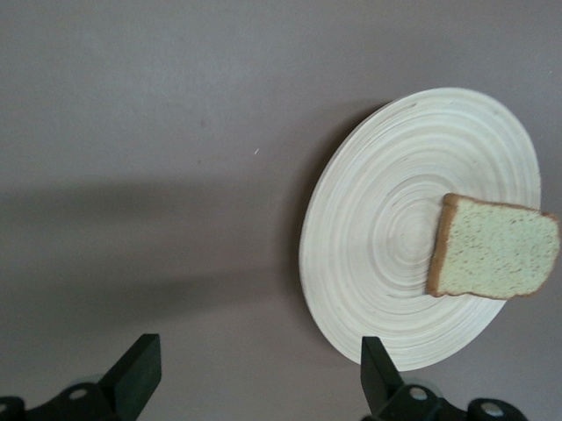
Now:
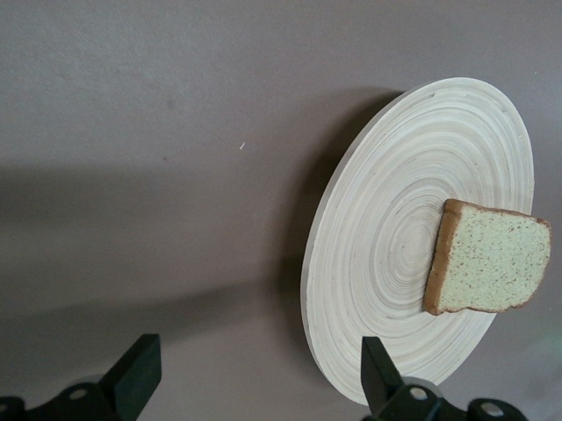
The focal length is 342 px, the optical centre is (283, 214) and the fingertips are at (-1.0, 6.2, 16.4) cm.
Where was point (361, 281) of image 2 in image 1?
[360, 261]
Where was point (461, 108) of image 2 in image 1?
[449, 113]
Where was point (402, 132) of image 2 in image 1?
[389, 136]
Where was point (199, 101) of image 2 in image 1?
[223, 120]
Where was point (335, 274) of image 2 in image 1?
[332, 252]
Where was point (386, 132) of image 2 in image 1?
[371, 137]
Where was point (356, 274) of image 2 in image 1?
[354, 255]
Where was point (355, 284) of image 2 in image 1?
[354, 263]
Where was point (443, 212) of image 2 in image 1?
[443, 205]
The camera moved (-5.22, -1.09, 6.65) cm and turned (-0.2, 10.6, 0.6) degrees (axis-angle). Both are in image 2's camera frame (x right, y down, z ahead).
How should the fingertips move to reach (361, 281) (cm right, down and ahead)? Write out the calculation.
Match in image 1: (360, 261)
Lens distortion: small
Without the rotation = (360, 261) rotated by (0.2, -10.6, -0.6) degrees = (296, 258)
Parallax in x = 296 - 361 = -65 px
Pixels from centre = 296 - 283 = 13 px
Depth = (focal length * move right - pixels from centre * move ahead) / parallax = (342 * (-5.22) - 13 * 6.65) / (-65) = (-1785.24 - 86.45) / (-65) = -1871.69 / (-65) = 28.8 cm
Right of the camera = (x - centre x) * depth / focal length = (361 - 283) * 28.8 / 342 = 6.6 cm
Down from the camera = (y - centre y) * depth / focal length = (281 - 214) * 28.8 / 342 = 5.6 cm
Offset = (right, down, depth) - fingertips = (6.6, 5.6, 28.8) - (-1.0, 6.2, 16.4) = (7.6, -0.6, 12.4) cm
Would the fingertips close on that exact spot? no
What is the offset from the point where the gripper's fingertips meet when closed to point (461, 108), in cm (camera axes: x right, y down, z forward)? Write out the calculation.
Match in image 1: (449, 113)
Lens distortion: small
Without the rotation = (449, 113) rotated by (0.2, -10.6, -0.6) degrees = (376, 117)
Parallax in x = 376 - 461 = -85 px
Pixels from centre = 376 - 283 = 93 px
Depth = (focal length * move right - pixels from centre * move ahead) / parallax = (342 * (-5.22) - 93 * 6.65) / (-85) = (-1785.24 - 618.45) / (-85) = -2403.69 / (-85) = 28.3 cm
Right of the camera ~ 14.8 cm
Down from the camera ~ -8.9 cm
Offset = (right, down, depth) - fingertips = (14.8, -8.9, 28.3) - (-1.0, 6.2, 16.4) = (15.8, -15.1, 11.9) cm
Would the fingertips close on that exact spot? no
